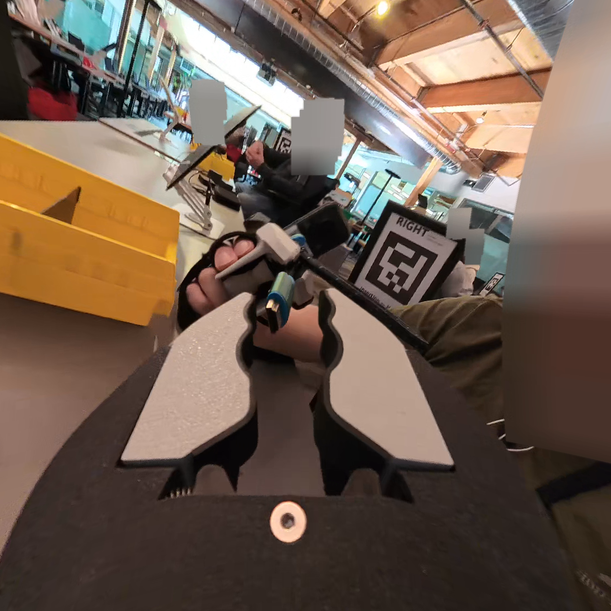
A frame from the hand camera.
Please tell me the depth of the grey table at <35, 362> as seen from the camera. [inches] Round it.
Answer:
Approximately 10 in.
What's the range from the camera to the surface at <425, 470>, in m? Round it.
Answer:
0.06 m from the camera.
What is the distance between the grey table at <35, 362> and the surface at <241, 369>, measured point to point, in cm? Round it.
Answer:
That's roughly 28 cm.
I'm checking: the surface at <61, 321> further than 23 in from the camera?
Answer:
no
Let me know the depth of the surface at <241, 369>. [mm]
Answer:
I'd say 84 mm.
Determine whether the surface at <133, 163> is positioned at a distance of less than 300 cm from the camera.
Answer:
yes
